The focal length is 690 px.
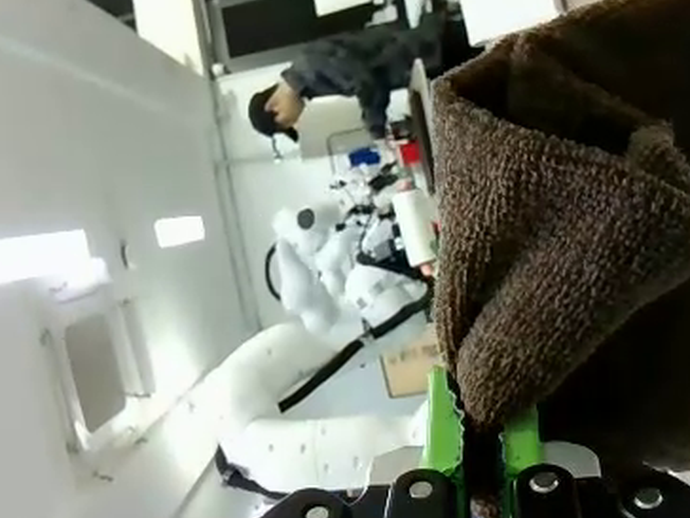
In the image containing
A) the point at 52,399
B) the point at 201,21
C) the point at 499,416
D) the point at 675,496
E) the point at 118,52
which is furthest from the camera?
the point at 201,21

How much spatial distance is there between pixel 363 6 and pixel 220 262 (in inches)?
99.45

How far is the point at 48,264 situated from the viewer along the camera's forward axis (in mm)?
3074

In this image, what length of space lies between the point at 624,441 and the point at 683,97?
0.074m

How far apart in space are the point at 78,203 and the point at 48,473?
1506 mm

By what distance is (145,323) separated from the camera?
404.9 cm

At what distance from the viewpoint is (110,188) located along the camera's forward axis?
3.984m

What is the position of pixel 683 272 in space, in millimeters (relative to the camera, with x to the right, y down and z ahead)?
(58, 3, 110)

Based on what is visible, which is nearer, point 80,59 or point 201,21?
point 80,59

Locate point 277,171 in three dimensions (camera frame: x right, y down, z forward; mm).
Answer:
(-650, -837, 6619)

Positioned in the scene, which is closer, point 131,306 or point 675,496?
point 675,496

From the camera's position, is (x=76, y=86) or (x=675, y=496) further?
(x=76, y=86)

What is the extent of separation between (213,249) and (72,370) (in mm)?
2843

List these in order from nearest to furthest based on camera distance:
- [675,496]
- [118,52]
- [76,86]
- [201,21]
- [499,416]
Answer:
[675,496]
[499,416]
[76,86]
[118,52]
[201,21]

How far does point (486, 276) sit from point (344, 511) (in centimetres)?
5.0

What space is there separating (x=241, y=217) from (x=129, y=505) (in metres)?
3.765

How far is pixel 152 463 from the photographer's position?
3.681 m

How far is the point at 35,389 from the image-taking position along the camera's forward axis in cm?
271.5

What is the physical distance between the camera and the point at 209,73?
642.7 centimetres

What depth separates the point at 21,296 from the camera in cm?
279.1

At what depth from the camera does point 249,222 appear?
6638 mm

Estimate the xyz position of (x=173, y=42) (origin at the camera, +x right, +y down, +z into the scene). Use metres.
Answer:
(-1.575, -1.960, 5.979)

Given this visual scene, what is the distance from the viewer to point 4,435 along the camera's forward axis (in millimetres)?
2421
